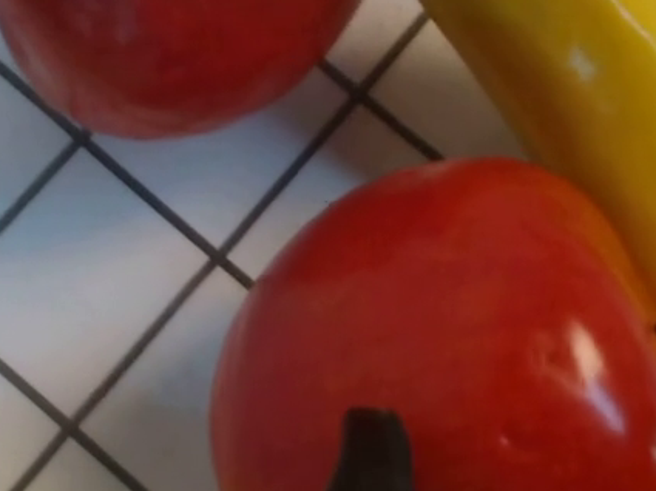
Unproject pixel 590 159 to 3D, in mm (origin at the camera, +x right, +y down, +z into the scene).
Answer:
(44, -14, 160)

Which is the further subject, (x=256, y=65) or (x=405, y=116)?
(x=405, y=116)

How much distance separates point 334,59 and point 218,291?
0.058 m

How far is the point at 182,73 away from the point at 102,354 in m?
0.076

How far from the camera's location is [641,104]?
0.503 feet

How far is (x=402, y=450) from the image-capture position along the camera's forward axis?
0.098m

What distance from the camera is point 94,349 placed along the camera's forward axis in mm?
202

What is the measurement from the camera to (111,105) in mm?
160

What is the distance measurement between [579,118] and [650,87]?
0.039ft

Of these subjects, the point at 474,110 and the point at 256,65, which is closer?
the point at 256,65

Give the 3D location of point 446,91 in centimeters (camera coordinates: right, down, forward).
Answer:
(2.6, -3.4, 20.8)

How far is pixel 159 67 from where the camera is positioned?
0.495ft

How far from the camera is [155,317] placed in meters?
0.203

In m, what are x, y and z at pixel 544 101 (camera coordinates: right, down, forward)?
(0.036, -0.024, 0.161)

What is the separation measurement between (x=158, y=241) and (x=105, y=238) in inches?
0.47

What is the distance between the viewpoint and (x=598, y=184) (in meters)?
0.160

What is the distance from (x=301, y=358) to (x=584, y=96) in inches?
2.66

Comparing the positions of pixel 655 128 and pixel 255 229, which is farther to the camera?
pixel 255 229

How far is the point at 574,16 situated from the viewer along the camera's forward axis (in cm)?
15.3

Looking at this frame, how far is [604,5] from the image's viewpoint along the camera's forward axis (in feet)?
0.497
